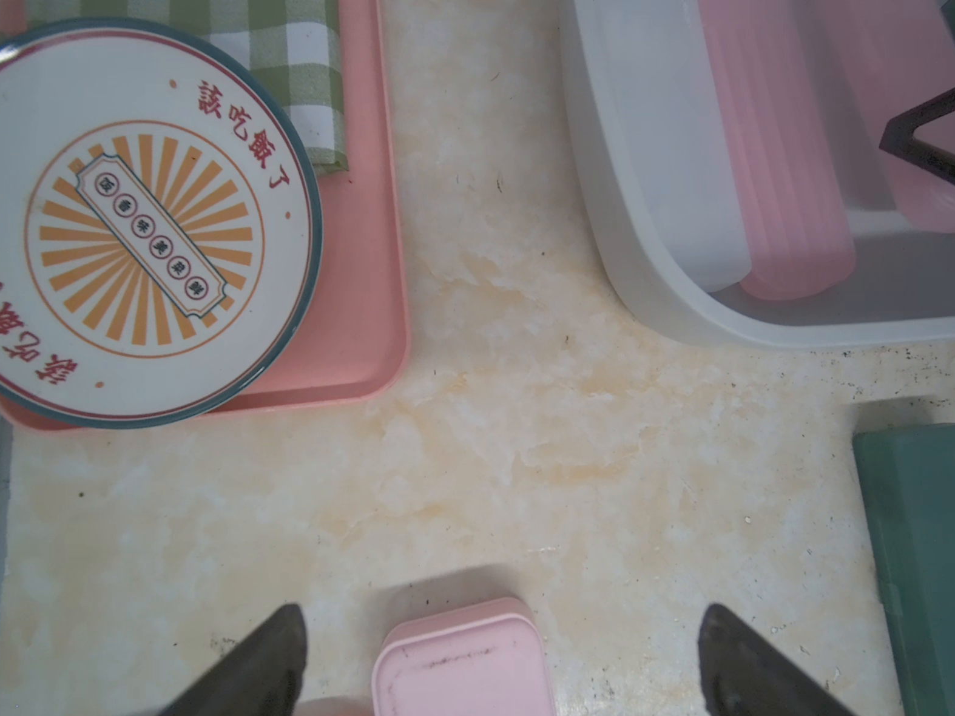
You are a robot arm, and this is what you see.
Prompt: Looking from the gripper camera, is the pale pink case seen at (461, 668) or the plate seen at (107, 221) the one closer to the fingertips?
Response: The pale pink case.

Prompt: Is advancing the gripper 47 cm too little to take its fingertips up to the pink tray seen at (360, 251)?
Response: No.

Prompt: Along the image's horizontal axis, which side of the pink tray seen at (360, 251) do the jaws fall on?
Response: Right.

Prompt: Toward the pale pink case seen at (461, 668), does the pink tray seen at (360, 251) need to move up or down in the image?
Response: Down.

